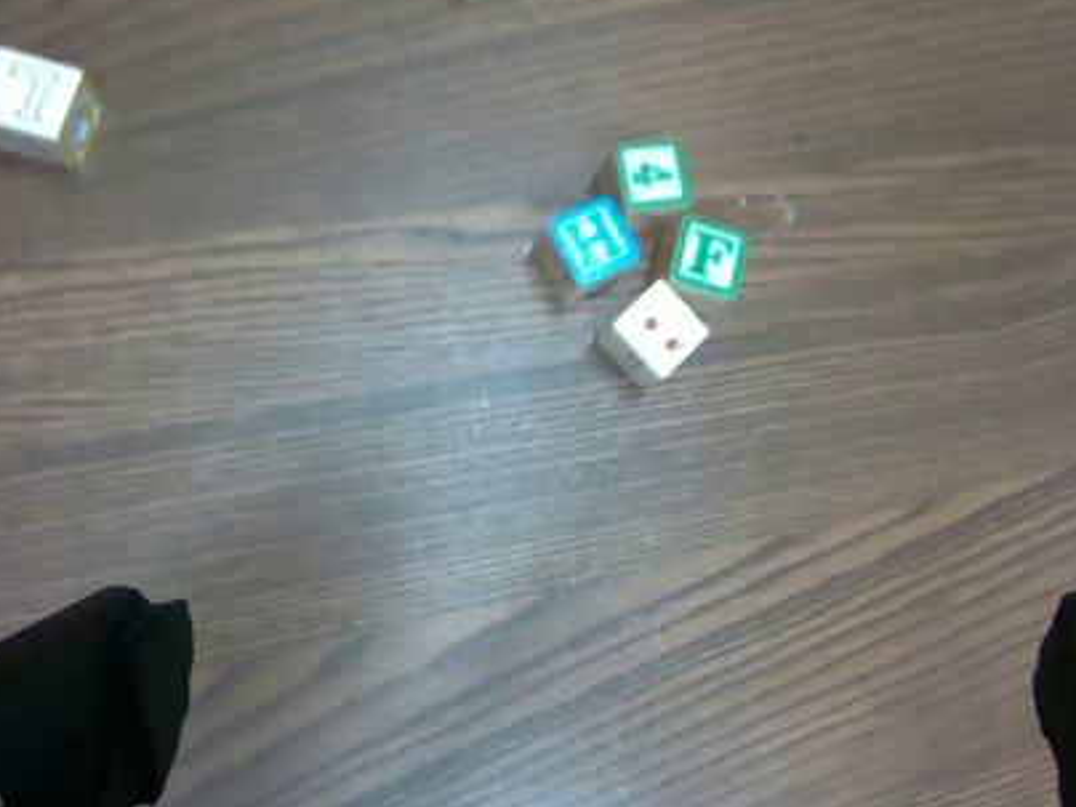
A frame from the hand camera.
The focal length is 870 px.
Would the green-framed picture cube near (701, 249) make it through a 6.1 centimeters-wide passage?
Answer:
Yes
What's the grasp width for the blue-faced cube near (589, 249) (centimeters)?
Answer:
Maybe 4.1 centimeters.
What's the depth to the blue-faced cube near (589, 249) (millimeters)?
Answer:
350 millimeters.
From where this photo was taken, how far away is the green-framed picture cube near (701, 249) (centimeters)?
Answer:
Estimated at 36.2 centimeters.
